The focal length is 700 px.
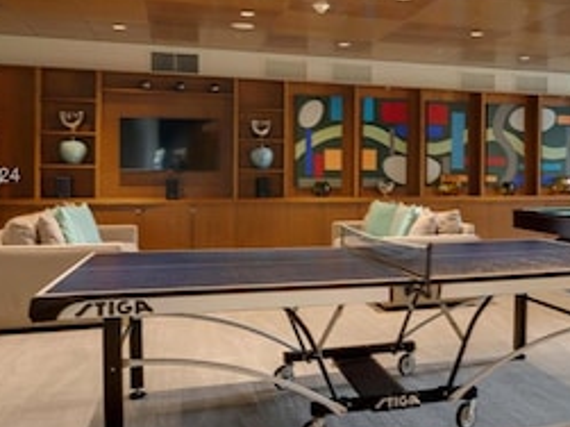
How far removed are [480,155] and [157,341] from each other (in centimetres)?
663

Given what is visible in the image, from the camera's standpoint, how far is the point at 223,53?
1029 centimetres

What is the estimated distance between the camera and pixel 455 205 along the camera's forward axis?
10284 mm

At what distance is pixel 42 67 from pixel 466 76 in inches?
236

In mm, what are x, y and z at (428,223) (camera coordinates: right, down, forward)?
(1353, 100, 6457)

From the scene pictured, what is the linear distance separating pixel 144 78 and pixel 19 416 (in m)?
6.65

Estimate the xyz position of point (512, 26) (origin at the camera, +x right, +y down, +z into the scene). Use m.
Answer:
(2.59, -2.16, 7.57)

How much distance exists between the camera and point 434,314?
610cm

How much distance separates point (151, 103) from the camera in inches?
407

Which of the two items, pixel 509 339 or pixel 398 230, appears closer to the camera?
pixel 509 339

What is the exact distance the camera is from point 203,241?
32.6ft

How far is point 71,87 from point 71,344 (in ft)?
17.0

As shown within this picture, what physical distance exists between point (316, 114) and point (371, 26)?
8.58 ft

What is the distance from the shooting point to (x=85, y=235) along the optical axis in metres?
6.97

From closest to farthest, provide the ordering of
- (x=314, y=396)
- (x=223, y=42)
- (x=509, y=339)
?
(x=314, y=396) < (x=509, y=339) < (x=223, y=42)

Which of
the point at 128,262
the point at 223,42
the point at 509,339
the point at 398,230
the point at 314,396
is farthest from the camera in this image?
the point at 223,42

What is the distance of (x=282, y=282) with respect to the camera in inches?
122

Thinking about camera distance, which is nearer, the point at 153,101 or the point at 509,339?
the point at 509,339

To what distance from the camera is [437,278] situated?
3126mm

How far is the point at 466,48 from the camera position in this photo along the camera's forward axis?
922cm

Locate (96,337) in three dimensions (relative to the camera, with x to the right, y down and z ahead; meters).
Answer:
(-1.38, 0.95, 6.00)

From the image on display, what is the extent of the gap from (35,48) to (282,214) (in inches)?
149

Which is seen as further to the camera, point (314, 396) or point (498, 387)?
point (498, 387)
